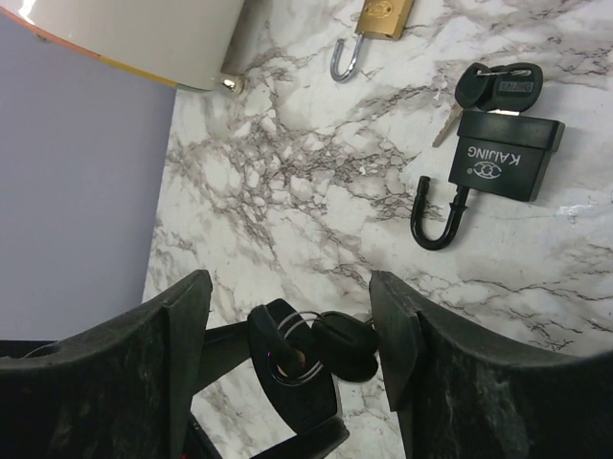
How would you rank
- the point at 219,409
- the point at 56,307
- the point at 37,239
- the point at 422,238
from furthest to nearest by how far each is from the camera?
1. the point at 56,307
2. the point at 37,239
3. the point at 219,409
4. the point at 422,238

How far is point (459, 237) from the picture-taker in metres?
0.270

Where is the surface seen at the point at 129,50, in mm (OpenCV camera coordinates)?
(-177, -180, 370)

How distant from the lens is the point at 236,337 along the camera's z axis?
6.01 inches

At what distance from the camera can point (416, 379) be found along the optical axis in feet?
0.300

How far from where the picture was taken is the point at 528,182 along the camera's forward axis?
21.8 centimetres

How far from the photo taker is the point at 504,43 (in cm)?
25.3

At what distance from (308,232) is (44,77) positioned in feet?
1.625

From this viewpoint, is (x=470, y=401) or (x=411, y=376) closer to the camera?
(x=470, y=401)

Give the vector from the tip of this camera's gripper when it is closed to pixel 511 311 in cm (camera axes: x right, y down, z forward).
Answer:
(13.8, 3.3, 9.2)

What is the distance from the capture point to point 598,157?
21.2 centimetres

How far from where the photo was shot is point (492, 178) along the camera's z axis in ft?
0.752

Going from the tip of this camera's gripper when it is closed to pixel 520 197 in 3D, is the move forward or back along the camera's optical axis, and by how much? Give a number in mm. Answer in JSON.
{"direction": "forward", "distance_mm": 73}

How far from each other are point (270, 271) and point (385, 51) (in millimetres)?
252

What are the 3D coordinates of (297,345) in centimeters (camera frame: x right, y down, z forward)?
(-0.4, 4.1, 13.4)

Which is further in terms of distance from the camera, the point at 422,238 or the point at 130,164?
the point at 130,164

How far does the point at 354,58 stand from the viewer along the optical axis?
0.342 meters

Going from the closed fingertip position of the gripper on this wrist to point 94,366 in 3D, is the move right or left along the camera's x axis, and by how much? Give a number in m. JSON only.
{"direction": "left", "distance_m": 0.030}

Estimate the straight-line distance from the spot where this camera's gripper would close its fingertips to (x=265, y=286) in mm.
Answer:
293

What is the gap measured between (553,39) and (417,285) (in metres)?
0.185

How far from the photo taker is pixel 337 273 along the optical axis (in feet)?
1.161

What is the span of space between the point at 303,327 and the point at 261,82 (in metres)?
0.398

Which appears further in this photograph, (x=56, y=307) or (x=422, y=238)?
(x=56, y=307)

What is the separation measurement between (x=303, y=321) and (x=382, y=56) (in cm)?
27.4

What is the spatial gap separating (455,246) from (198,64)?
348mm

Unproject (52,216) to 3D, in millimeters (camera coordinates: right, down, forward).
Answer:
(-428, -25, 624)

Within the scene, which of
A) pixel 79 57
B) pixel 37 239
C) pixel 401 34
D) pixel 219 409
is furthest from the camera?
pixel 37 239
